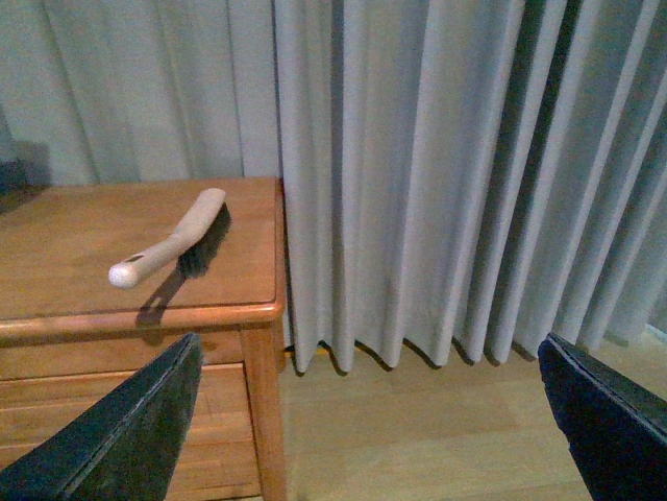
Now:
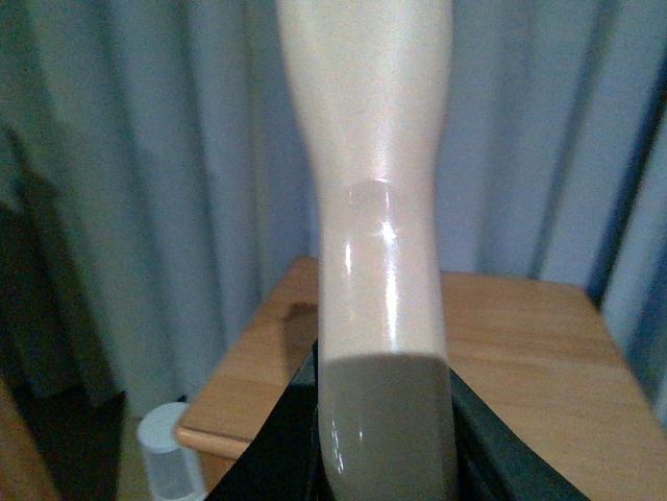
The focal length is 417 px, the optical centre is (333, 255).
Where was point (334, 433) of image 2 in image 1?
moved
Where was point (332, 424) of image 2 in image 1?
moved
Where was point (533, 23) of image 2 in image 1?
out of view
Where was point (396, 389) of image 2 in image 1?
moved
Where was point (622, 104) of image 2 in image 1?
out of view
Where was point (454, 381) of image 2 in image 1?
on the gripper
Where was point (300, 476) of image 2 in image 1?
on the gripper
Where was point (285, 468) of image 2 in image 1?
on the gripper
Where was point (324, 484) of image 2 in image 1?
on the gripper
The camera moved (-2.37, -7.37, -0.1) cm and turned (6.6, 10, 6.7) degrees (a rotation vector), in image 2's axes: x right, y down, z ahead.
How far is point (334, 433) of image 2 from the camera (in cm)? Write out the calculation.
In image 1: it moved, so can't triangulate
Depth by eye: about 6.9 cm
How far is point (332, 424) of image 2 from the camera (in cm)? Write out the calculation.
In image 1: it moved, so can't triangulate
Depth by eye: about 7.0 cm
